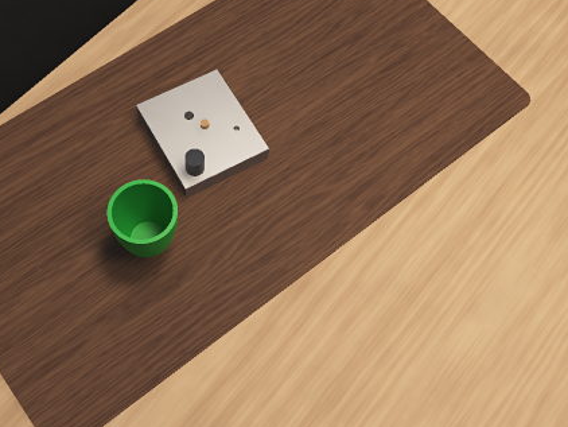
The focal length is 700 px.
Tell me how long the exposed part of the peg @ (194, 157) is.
2.3 cm.
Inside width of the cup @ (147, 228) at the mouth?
5.9 cm.
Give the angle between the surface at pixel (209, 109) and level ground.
0°.
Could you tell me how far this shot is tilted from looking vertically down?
25°.
